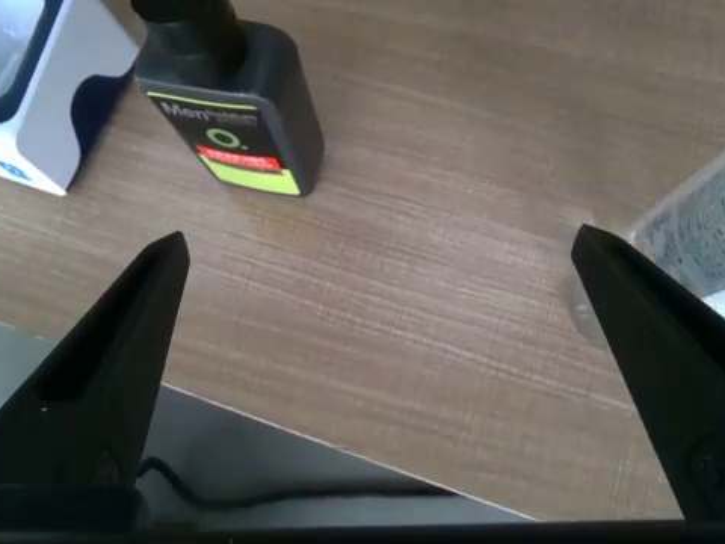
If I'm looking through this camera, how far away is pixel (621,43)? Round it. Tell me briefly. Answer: Estimated at 29 centimetres.
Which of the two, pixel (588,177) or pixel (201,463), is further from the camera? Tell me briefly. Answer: Looks like pixel (201,463).
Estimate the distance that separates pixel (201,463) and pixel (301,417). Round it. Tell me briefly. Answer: Roughly 82 centimetres.
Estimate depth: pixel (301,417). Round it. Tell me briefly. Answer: Depth: 25 centimetres.
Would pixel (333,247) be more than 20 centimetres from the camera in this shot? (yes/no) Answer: Yes.
